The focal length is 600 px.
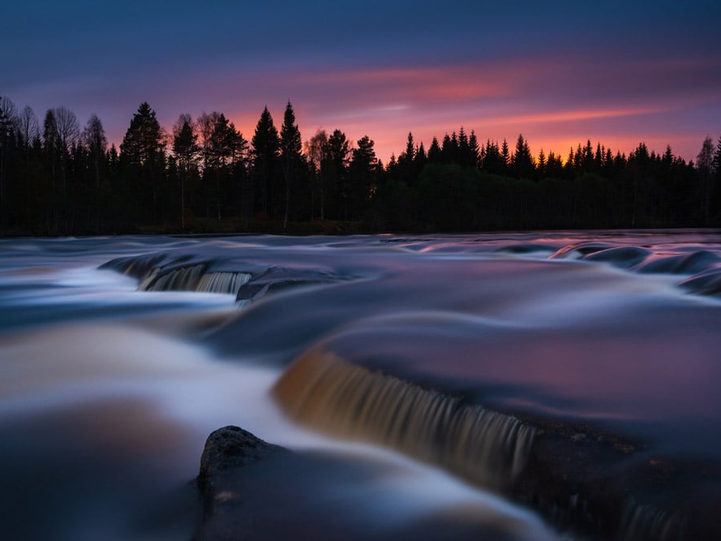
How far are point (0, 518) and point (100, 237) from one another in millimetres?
37528

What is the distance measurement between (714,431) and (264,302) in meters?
6.09

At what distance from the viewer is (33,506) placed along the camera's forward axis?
11.5ft

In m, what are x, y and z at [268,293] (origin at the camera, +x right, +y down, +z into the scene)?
(-1.39, 0.34, 9.03)

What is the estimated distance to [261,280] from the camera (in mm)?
9730

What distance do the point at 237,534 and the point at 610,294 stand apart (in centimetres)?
744

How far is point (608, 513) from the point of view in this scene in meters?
2.81

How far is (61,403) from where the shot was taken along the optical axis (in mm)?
5375

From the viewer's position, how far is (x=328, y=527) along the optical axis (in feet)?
9.88

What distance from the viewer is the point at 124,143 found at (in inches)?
2763

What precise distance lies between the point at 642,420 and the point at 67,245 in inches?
1157

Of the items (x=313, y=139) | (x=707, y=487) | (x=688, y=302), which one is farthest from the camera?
(x=313, y=139)

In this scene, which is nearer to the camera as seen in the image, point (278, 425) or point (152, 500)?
point (152, 500)

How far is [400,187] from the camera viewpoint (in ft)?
212

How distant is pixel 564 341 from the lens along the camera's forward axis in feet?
19.3

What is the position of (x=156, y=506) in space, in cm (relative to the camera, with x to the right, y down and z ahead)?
(-120, 138, 353)

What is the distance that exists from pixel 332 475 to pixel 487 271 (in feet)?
29.8

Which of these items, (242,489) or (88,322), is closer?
(242,489)

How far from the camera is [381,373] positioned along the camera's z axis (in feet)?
15.5

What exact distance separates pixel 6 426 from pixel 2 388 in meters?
1.17

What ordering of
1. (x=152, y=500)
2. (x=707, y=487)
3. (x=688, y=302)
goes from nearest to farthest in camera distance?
(x=707, y=487)
(x=152, y=500)
(x=688, y=302)

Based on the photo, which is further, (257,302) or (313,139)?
(313,139)

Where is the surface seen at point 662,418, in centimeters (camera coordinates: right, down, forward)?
(181, 89, 364)
